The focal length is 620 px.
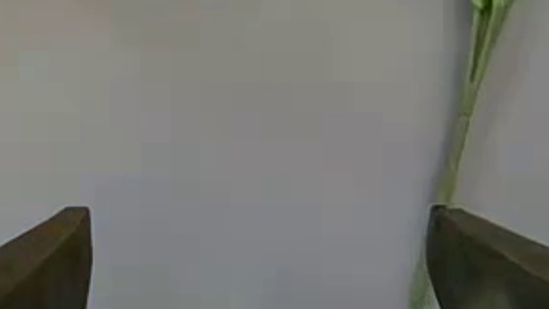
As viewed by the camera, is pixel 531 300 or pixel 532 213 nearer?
pixel 531 300

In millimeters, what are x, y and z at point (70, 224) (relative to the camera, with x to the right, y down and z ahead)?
(-32, 11, 95)

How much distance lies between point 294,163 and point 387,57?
0.181 feet

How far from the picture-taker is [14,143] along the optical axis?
228mm

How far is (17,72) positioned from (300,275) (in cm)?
13.4

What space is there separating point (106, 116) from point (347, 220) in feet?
0.325

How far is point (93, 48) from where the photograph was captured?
23.6 cm

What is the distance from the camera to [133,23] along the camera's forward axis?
23.9 centimetres

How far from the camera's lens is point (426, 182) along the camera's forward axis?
0.235 m

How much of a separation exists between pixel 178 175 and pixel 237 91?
0.129 ft

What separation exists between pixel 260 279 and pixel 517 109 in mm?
116

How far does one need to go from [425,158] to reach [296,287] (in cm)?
6.8

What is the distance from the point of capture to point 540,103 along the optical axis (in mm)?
243

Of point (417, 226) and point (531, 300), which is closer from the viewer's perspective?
point (531, 300)

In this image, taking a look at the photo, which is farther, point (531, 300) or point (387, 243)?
point (387, 243)

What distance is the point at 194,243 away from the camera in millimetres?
226

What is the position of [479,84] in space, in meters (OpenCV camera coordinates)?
(0.077, -0.027, 0.241)

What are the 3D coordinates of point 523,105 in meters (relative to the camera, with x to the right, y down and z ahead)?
(0.093, -0.019, 0.242)

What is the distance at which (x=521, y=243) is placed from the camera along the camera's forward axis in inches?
3.68

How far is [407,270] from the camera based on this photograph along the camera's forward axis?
9.03 inches

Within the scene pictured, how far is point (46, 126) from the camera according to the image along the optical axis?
23.0 centimetres
